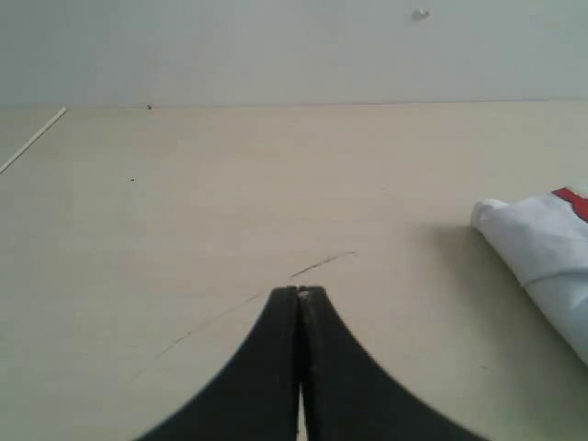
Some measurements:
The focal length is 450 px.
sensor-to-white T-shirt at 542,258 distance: 0.310 m
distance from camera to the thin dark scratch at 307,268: 0.381 m
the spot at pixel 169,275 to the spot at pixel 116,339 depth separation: 0.053 m
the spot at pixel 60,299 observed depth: 0.360 m
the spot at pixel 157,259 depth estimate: 0.396 m
